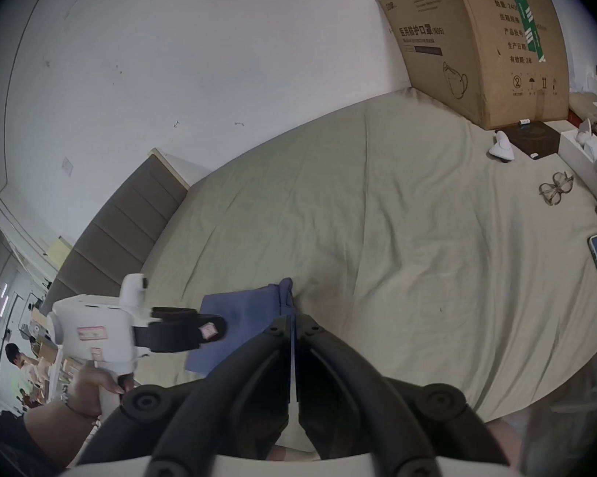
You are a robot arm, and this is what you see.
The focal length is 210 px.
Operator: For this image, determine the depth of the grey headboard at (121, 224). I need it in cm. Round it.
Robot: It's about 79 centimetres away.
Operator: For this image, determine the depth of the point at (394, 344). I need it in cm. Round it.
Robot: Close to 24 centimetres.
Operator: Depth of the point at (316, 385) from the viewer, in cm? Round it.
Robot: Roughly 8 centimetres.
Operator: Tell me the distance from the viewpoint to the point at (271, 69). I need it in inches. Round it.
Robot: It's roughly 30 inches from the lens.
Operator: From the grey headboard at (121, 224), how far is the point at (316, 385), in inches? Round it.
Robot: approx 45 inches
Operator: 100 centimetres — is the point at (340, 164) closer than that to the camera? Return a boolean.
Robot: true
